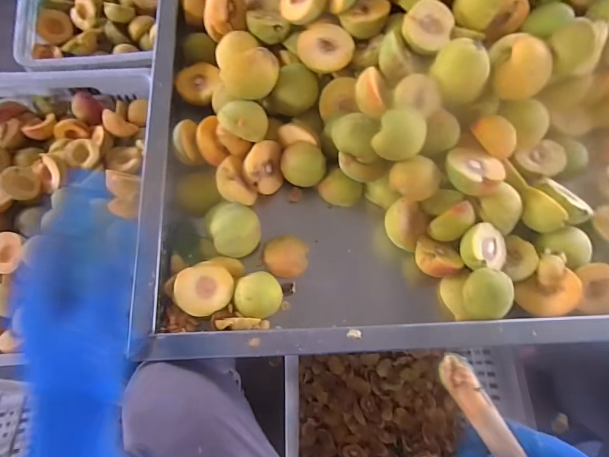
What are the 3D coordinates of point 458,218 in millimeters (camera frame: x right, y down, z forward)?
(183, -12, 467)

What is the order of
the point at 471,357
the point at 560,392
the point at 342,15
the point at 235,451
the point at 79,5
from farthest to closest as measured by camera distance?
the point at 79,5
the point at 471,357
the point at 560,392
the point at 342,15
the point at 235,451

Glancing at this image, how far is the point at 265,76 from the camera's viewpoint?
46.3cm

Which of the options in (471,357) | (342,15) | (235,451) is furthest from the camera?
(471,357)

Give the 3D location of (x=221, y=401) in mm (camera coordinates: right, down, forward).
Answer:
(-86, 179, 396)

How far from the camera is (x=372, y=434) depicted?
72.9cm

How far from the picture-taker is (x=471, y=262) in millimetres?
466

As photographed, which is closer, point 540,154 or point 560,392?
point 540,154

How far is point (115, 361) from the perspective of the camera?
22.1 cm

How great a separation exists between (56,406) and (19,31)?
0.836 meters

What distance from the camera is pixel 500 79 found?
1.597 ft

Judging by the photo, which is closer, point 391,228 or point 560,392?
point 391,228

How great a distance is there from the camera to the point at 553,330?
0.432 metres

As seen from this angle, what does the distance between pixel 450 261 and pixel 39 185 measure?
0.697 meters

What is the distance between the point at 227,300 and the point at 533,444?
0.311 m

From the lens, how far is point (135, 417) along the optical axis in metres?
0.348

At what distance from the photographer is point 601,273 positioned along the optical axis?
0.476 m

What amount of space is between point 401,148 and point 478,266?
165 millimetres

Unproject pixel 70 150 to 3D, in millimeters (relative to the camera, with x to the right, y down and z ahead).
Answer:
(-421, -141, 676)

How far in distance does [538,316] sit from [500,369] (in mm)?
212

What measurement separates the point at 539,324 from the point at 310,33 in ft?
1.464

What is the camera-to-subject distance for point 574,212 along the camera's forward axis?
47.4 centimetres
